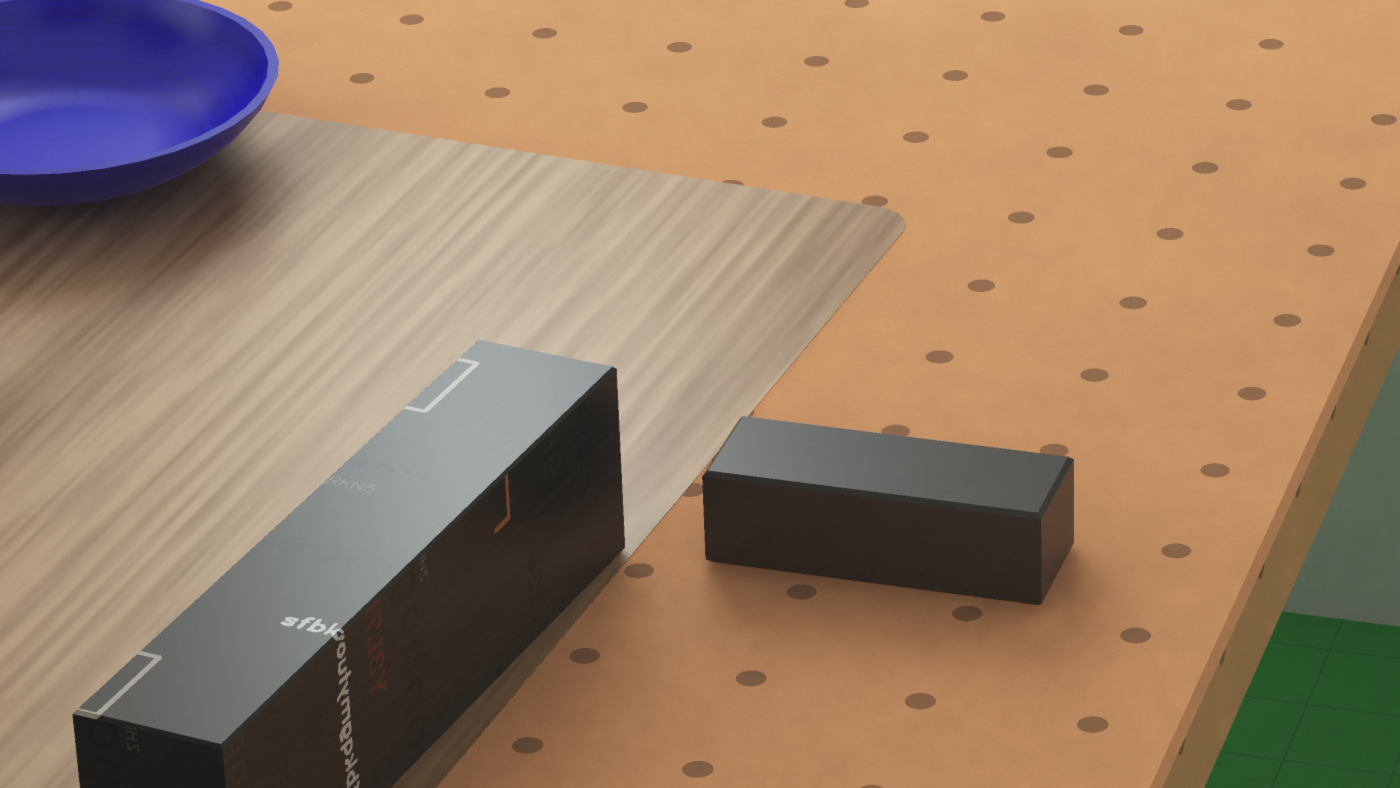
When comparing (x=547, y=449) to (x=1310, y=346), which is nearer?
(x=547, y=449)

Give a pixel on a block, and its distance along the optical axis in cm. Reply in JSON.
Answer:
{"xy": [889, 509], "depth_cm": 135.8}

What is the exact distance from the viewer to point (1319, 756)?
111.02 inches

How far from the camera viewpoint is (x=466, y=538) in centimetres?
130.7

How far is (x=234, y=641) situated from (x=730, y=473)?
0.160 meters

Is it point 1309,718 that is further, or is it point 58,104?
point 1309,718

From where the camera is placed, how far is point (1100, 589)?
1.364 m

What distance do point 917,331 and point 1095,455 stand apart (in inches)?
3.17

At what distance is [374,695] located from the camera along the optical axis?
1279 millimetres

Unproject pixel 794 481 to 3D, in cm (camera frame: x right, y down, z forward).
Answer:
(2.3, 2.1, 136.4)

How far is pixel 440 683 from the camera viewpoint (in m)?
1.309

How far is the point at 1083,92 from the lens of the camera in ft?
5.268

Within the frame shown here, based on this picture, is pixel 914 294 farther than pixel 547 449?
Yes

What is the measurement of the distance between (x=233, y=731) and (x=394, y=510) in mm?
99

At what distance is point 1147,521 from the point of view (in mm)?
1392

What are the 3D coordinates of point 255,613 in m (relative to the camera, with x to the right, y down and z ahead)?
(-0.098, 0.049, 1.267)

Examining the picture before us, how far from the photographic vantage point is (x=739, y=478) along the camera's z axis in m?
1.367

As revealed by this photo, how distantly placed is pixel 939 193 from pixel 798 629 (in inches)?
9.15
